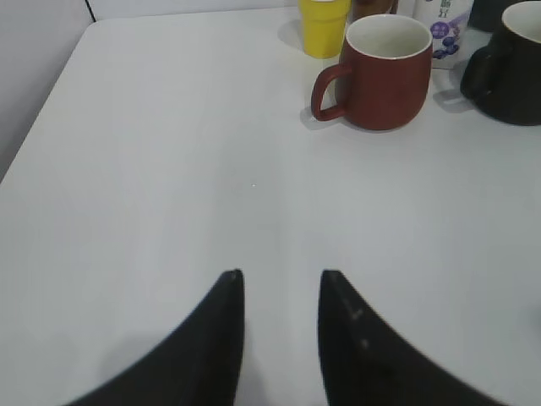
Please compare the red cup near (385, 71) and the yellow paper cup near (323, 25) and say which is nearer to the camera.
the red cup

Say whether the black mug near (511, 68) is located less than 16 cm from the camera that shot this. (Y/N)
N

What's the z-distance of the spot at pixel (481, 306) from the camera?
28.8 cm

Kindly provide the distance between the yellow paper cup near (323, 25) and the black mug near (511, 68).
20.0 cm

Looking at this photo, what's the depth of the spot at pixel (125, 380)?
6.7 cm

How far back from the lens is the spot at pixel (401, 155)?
39.0 cm

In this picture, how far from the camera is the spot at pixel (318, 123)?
42.7 cm

